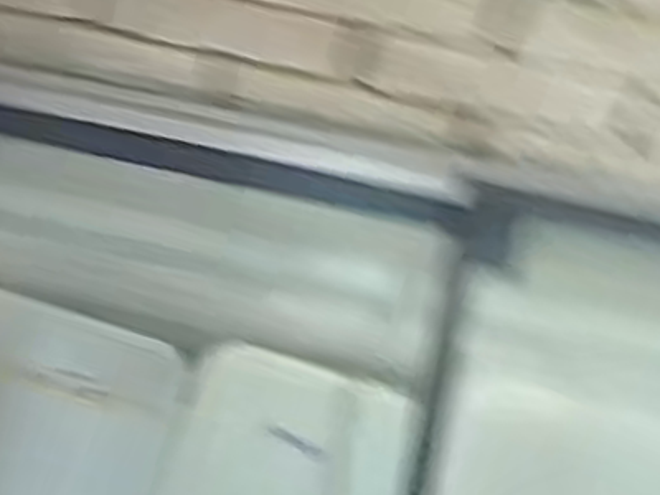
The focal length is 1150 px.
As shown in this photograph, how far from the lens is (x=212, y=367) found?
1.03 m

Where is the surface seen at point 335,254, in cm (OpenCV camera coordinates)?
(0.4, 0.7, 103.6)

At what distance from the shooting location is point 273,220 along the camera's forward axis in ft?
3.37

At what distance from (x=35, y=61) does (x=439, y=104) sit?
1.065 feet

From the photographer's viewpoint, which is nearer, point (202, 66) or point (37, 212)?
point (202, 66)

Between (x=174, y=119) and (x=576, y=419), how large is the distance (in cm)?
41.9

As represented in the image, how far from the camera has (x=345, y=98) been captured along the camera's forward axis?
882 millimetres

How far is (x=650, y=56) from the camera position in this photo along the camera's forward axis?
79.6 cm

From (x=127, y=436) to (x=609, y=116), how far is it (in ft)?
1.57

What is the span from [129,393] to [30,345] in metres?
0.10

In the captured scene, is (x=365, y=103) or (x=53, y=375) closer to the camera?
(x=365, y=103)

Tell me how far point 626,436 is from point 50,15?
58.0 centimetres

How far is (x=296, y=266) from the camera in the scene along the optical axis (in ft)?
3.46

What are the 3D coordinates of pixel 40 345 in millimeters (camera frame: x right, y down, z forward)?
(-260, 88, 1012)

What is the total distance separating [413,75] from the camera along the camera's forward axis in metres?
0.85

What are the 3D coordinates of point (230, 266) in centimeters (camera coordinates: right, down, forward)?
(-9.4, 1.8, 107.3)

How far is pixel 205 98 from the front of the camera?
3.023 ft

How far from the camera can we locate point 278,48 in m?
0.86

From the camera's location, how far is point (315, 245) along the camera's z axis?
1.04m

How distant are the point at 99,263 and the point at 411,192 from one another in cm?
34.8

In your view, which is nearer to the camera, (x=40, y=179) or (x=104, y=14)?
(x=104, y=14)
